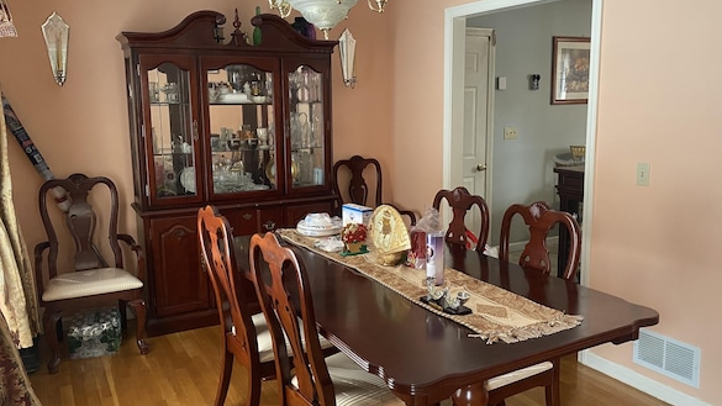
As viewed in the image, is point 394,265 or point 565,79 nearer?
point 394,265

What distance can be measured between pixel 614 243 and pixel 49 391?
3.01m

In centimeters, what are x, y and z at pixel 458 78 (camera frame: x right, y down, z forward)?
(69, -88, 421)

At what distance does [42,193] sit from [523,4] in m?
3.06

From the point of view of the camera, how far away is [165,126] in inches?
148

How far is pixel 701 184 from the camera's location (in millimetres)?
2679

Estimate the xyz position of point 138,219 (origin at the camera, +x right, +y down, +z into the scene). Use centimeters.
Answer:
(-145, 10, 394)

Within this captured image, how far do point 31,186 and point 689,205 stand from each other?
12.0 feet

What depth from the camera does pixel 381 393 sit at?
2.07 meters

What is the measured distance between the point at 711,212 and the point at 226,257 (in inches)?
83.0

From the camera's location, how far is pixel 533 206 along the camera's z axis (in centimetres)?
263

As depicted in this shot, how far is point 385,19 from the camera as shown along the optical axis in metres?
4.75

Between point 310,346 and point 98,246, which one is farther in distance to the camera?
point 98,246

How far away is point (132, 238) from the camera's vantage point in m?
3.90

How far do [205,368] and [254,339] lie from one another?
1089mm

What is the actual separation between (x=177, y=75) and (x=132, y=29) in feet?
1.54

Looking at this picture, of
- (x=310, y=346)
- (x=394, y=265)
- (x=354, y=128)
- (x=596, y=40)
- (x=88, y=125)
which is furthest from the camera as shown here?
(x=354, y=128)

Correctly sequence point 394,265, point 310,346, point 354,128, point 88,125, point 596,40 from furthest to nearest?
1. point 354,128
2. point 88,125
3. point 596,40
4. point 394,265
5. point 310,346

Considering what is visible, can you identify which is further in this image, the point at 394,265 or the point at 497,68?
the point at 497,68

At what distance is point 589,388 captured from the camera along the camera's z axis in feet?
10.1

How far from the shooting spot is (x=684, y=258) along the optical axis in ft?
9.14

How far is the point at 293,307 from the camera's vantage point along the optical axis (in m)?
1.96

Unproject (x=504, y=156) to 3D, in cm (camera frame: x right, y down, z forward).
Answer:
(127, -42, 531)
